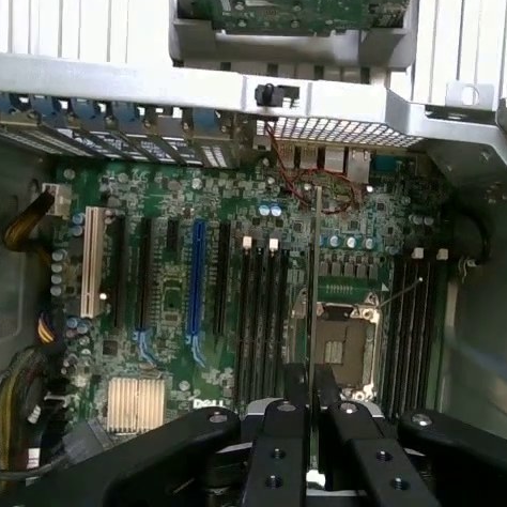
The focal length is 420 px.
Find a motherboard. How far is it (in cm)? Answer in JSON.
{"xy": [182, 265], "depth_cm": 34.0}
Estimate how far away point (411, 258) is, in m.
0.348
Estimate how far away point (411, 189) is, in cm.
34.7
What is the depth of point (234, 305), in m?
0.344
